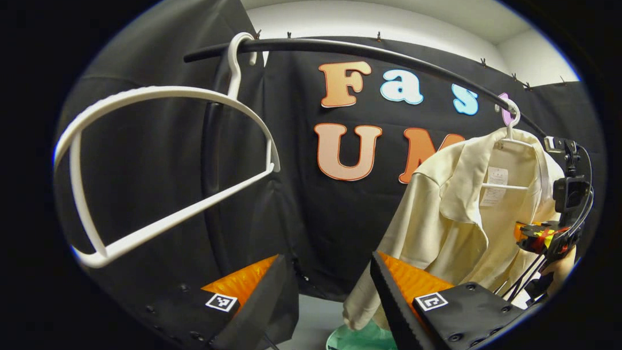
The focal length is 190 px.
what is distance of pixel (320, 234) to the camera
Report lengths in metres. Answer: It's about 1.051 metres away.
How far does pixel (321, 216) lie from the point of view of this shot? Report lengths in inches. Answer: It's 40.4 inches away.
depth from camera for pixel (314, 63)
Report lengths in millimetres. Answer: It's roughly 898 millimetres from the lens.
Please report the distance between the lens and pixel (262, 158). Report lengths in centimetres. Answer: Maybe 96.3 centimetres.
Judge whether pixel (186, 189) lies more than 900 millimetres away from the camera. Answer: no
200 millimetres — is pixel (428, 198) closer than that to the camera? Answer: no
